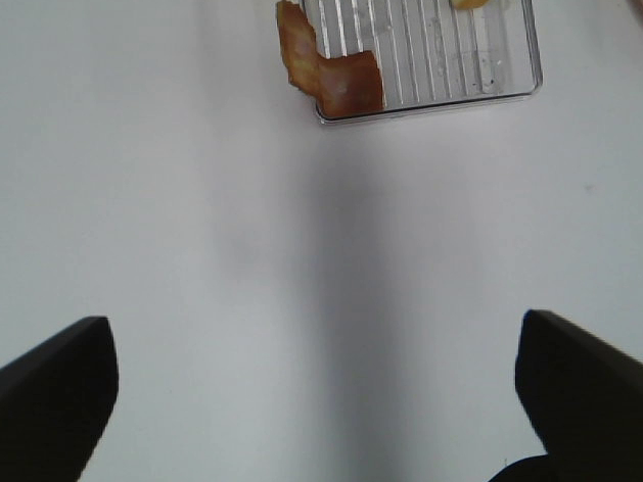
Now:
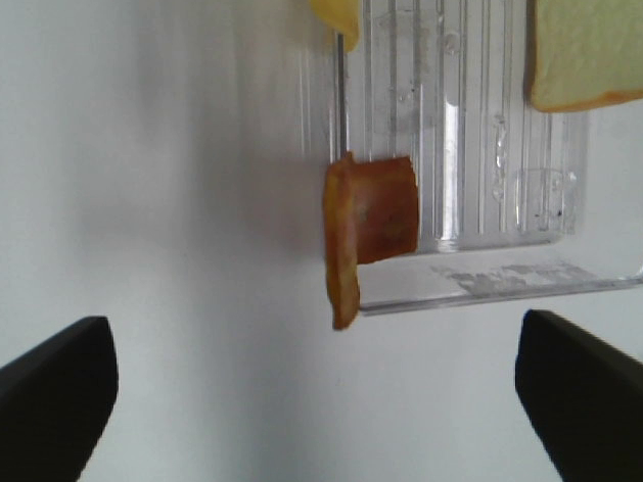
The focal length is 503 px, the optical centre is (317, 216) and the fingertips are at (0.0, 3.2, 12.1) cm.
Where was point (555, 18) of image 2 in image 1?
out of view
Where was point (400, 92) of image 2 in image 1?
[360, 10]
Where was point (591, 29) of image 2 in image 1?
out of view
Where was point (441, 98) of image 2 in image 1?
[388, 10]
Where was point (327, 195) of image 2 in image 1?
[278, 15]
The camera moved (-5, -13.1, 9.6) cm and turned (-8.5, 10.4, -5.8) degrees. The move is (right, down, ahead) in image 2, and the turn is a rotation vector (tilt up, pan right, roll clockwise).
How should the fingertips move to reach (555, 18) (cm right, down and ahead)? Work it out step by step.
Same point in image 1: out of view, so can't triangulate
Estimated depth ≈ 21.1 cm
Right of the camera = (x − centre x) × depth ÷ focal length = (555 − 317) × 21.1 ÷ 503 = 10.0 cm
Down from the camera = (y − centre y) × depth ÷ focal length = (18 − 216) × 21.1 ÷ 503 = -8.3 cm
Offset = (right, down, depth) − fingertips = (10.0, -8.3, 21.1) − (0.0, 3.2, 12.1) = (10.0, -11.5, 9.0) cm
Between the fingers? no
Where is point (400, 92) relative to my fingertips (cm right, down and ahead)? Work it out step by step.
Same point in image 1: (360, 10)
Lens distortion: small
Without the rotation = (360, 10) rotated by (8.5, -10.4, 5.8) degrees = (294, -82)
Disparity in y = -82 − 92 = -174 px
Pixels from centre = -82 − 216 = -298 px
Depth = (focal length × move down − pixels from centre × move ahead) ÷ disparity = (503 × (-13.1) − (-298) × 9.6) ÷ (-174) = (-6589.3 − (-2860.8)) ÷ (-174) = -3728.5 ÷ (-174) = 21.4 cm
Right of the camera = (x − centre x) × depth ÷ focal length = (400 − 317) × 21.4 ÷ 503 = 3.5 cm
Down from the camera = (y − centre y) × depth ÷ focal length = (92 − 216) × 21.4 ÷ 503 = -5.3 cm
Offset = (right, down, depth) − fingertips = (3.5, -5.3, 21.4) − (0.0, 3.2, 12.1) = (3.5, -8.5, 9.3) cm
Between the fingers? no
